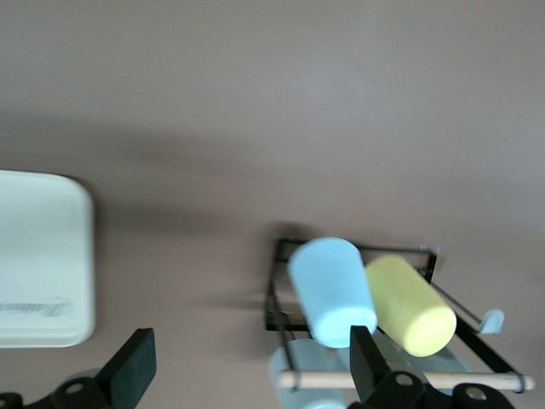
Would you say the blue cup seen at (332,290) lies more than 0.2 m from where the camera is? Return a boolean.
true
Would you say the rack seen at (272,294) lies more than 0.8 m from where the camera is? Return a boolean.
false
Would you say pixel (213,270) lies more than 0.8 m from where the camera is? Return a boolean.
false
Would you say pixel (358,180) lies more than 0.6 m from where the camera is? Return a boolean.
false
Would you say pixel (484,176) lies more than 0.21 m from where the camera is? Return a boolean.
true
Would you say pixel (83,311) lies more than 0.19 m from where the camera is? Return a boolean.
true
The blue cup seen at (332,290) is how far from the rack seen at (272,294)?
0.149 m
